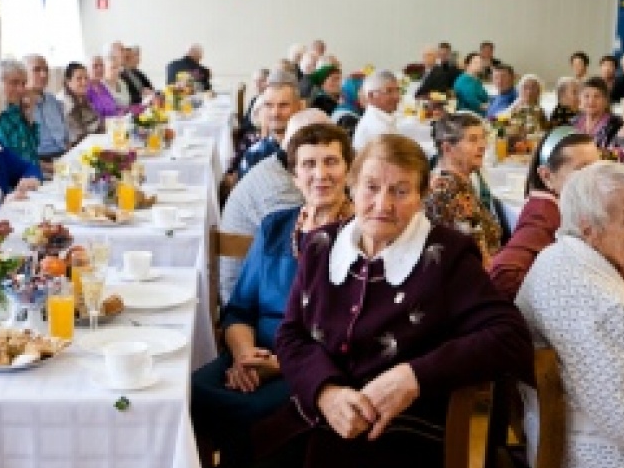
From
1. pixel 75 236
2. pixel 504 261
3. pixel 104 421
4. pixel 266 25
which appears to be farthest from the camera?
pixel 266 25

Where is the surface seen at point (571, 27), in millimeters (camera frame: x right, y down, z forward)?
(3770, -3001, 14972)

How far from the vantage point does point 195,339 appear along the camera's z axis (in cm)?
308

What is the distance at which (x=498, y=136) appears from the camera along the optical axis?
661 centimetres

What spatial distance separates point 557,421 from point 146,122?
4.66 metres

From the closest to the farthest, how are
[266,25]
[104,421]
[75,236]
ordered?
[104,421], [75,236], [266,25]

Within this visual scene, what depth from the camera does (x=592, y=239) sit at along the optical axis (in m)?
2.44

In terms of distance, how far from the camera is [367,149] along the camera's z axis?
259cm

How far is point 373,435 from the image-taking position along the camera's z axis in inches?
91.7

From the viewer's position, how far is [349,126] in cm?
666

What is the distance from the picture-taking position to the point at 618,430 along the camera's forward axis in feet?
7.38

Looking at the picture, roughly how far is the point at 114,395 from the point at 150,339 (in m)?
0.36

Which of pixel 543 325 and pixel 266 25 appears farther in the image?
pixel 266 25

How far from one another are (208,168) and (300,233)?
302 centimetres

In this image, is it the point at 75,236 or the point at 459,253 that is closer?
the point at 459,253

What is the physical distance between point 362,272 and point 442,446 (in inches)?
17.6

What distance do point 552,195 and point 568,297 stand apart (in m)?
1.14

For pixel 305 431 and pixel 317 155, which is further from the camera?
pixel 317 155

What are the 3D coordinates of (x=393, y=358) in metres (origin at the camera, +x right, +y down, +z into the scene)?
(0.19, 0.29, 2.43)

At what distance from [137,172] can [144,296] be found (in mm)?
1864

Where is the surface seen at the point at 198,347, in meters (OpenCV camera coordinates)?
(-0.34, 0.34, 3.12)

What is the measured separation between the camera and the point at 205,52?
14.6 m

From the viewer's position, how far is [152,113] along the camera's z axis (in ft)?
23.5
